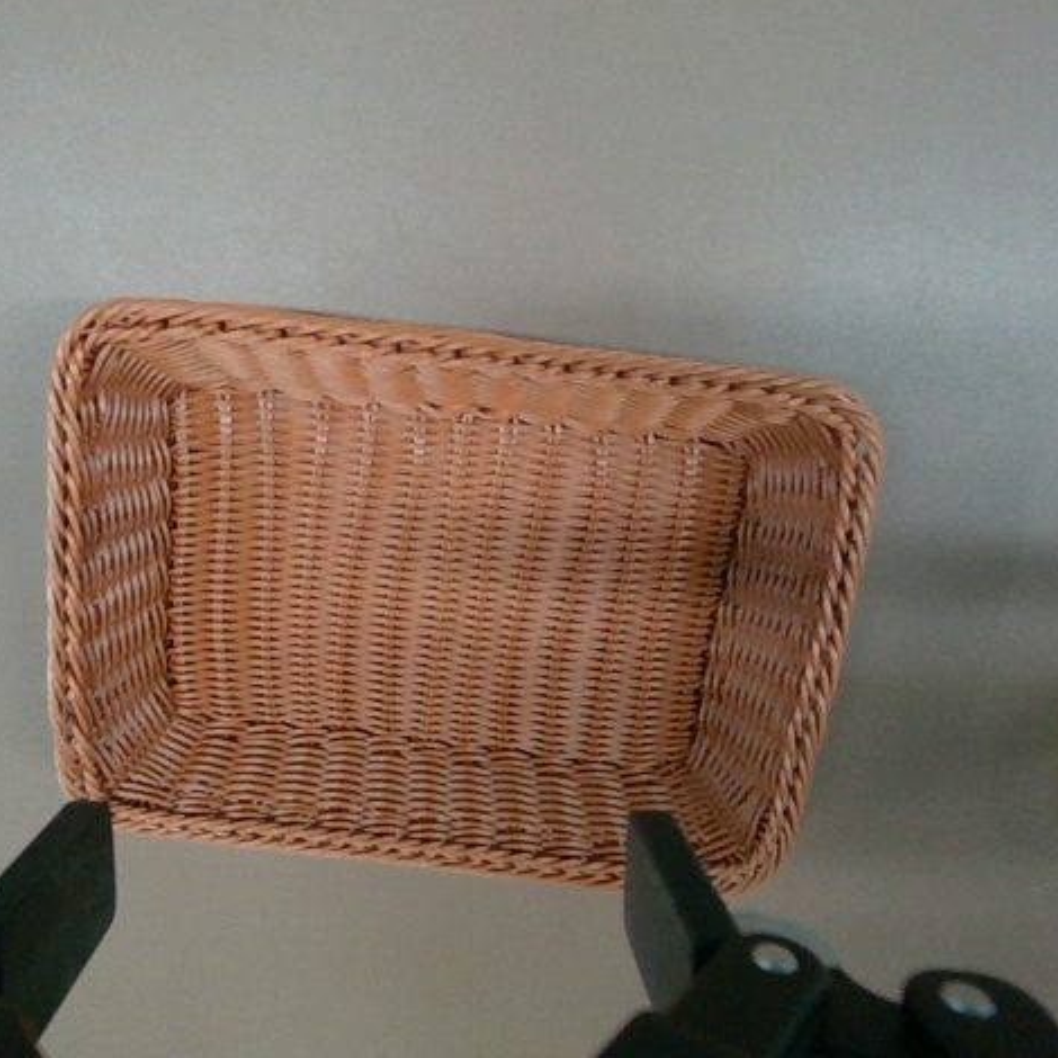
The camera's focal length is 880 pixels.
What depth would a depth sensor at the camera report for the brown basket at (x=415, y=595)?
435 millimetres
length the brown basket at (x=415, y=595) please
341 millimetres
